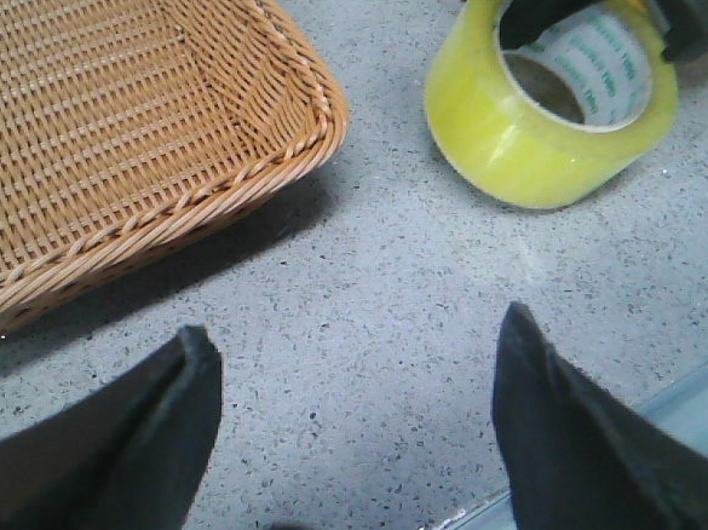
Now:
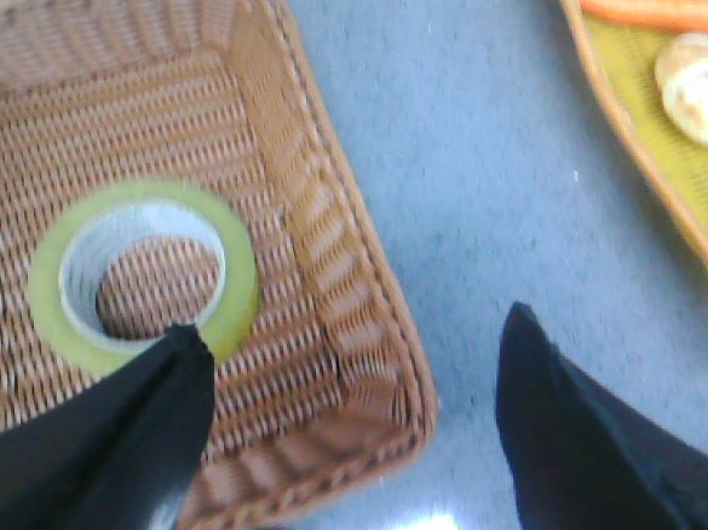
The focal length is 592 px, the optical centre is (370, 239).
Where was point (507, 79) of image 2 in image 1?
out of view
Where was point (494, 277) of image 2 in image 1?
[415, 63]
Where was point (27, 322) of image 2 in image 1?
out of view
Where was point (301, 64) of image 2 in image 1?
out of view
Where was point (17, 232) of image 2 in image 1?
out of view
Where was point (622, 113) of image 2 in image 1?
out of view
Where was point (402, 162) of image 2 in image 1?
out of view
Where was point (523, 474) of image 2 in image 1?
on the gripper
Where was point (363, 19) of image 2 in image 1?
out of view
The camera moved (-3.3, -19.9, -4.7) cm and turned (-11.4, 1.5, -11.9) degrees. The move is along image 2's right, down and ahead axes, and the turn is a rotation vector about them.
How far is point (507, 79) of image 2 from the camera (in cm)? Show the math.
Match in image 1: out of view, so can't triangulate
Depth by eye ≈ 44.9 cm
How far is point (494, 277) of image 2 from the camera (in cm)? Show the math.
Match in image 1: (415, 63)
Lens distortion: small
Without the rotation = (415, 63) rotated by (11.4, -1.5, 11.9) degrees = (454, -61)
Parallax in y = -61 - 277 = -338 px
Pixels from centre = -61 - 239 = -300 px
Depth = (focal length · move down - pixels from centre · move ahead) / parallax = (592 · (-19.9) - (-300) · (-4.7)) / (-338) = (-11780.8 - 1410) / (-338) = -13190.8 / (-338) = 39.0 cm
